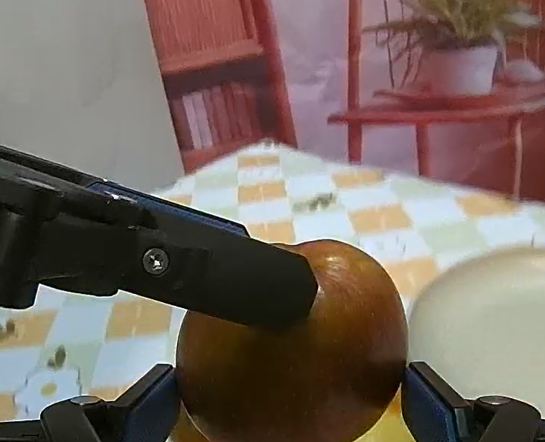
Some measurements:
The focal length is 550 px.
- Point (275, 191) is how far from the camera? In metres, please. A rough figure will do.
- Estimated at 0.63 m.
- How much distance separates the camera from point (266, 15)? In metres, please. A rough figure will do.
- About 0.89 m from the camera.
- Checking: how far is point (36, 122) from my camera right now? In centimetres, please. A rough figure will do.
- It's about 128 cm away.
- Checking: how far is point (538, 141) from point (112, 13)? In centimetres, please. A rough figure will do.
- roughly 95 cm
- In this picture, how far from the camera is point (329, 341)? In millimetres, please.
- Maybe 119 mm.
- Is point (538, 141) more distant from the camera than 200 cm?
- nope
